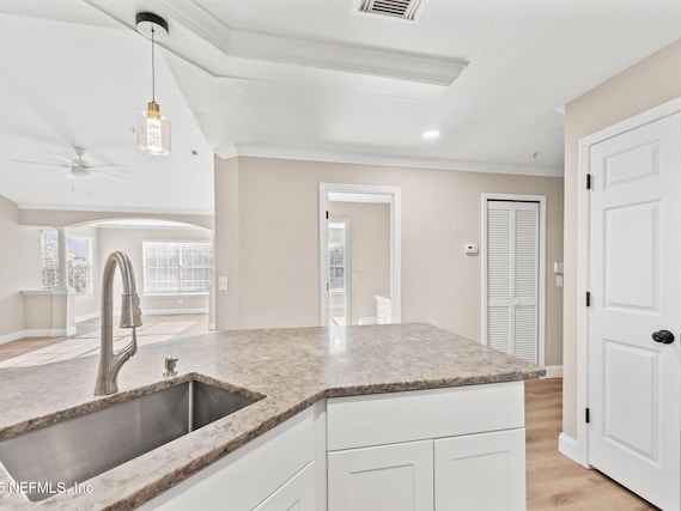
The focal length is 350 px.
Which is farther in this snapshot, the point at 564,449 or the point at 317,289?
the point at 317,289

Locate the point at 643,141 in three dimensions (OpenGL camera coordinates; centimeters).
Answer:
(163, 61, -185)

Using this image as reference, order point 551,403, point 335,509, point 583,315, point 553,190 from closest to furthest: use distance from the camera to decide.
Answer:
point 335,509 → point 583,315 → point 551,403 → point 553,190

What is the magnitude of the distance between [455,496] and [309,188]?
2772mm

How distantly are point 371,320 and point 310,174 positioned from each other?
3221 millimetres

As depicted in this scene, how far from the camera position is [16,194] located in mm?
6059

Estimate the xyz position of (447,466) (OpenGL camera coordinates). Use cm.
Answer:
(37, -73, -120)

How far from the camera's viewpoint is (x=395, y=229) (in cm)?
362

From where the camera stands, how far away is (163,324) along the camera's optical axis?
7.82 m

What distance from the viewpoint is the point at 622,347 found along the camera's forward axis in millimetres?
1971

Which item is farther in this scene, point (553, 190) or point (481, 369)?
point (553, 190)

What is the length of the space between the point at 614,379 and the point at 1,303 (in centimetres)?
831

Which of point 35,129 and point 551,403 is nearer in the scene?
point 551,403

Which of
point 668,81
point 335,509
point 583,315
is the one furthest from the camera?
point 583,315

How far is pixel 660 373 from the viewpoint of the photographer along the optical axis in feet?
5.81

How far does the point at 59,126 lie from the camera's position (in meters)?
4.04

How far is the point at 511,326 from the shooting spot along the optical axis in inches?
152

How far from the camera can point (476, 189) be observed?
150 inches

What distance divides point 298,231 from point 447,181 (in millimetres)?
1705

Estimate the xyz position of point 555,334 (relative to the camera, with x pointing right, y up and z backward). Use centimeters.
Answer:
(245, -90, -393)

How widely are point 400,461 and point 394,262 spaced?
100 inches

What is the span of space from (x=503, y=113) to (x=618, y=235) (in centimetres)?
115

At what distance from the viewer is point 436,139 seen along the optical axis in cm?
309
